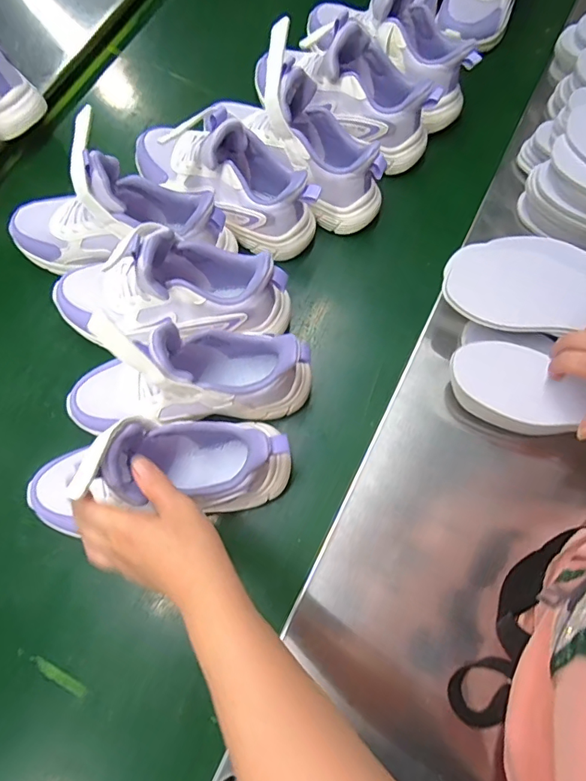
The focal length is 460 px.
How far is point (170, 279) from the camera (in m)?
0.425
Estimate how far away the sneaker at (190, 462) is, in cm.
39.5
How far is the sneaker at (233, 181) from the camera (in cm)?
51.9
